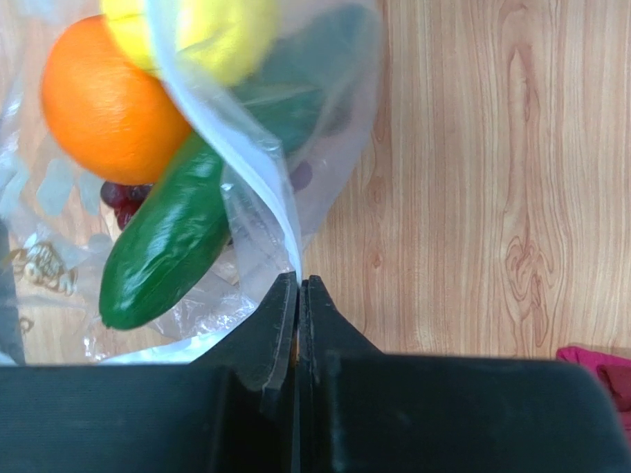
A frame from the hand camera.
[request] What's nearer the camera in this picture, the point at (82,8) or the point at (199,175)?
[reply] The point at (199,175)
[request] The point at (450,12) is how far from the camera?
[reply] 297 millimetres
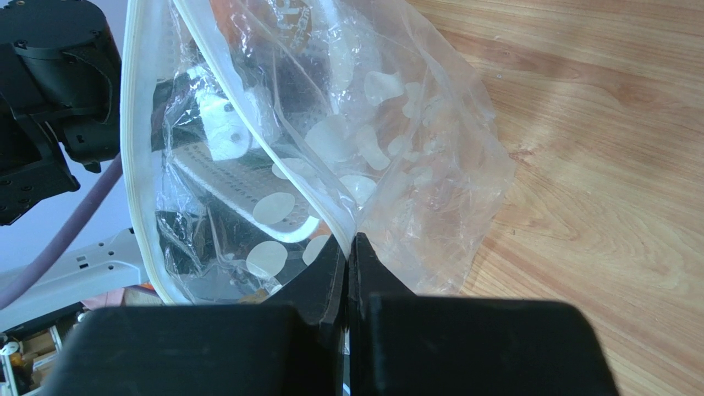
[request] What's nearer the camera in this picture, the point at (506,180) or the point at (324,259)?
[reply] The point at (324,259)
[request] The point at (527,237) is how far from the camera?
[reply] 273 millimetres
